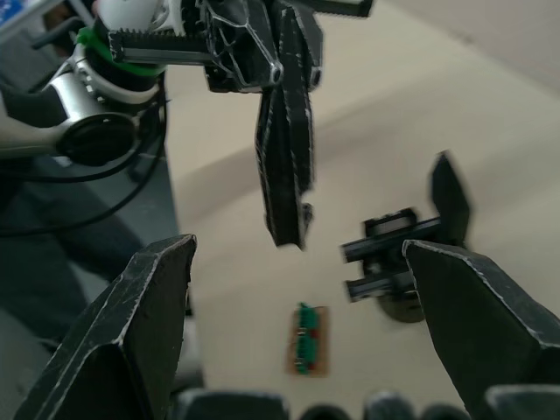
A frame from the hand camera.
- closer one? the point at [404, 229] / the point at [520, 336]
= point at [520, 336]
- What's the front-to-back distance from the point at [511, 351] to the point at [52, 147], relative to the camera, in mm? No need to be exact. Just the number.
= 220
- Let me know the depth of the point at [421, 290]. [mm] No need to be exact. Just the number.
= 98
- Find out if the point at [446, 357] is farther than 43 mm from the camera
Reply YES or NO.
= YES
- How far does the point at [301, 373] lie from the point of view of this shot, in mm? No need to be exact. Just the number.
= 251
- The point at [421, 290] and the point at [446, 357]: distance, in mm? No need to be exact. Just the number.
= 19
